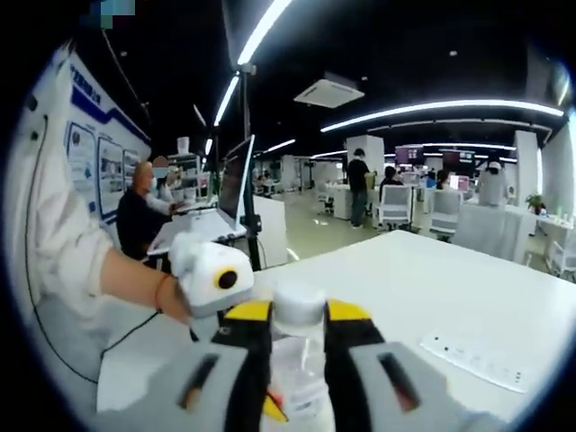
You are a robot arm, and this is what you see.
> Compare the spot at (201, 322) with the spot at (337, 167): which one is closer to the camera? Return JSON.
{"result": "spot at (201, 322)"}
> Compare the spot at (417, 275) with the spot at (452, 166): which one is closer to the camera? Return JSON.
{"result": "spot at (417, 275)"}
> Compare the spot at (287, 155) with the spot at (216, 87): which one is closer to the camera? Return JSON.
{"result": "spot at (216, 87)"}
> please estimate depth for the spot at (308, 91)
In m, please. Roughly is fine. Return JSON.
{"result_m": 2.5}
> Estimate, in the real 3D scene, the distance from the spot at (337, 167) to the spot at (216, 87). In m, please. Roughly is fine. Return JSON.
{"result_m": 4.1}
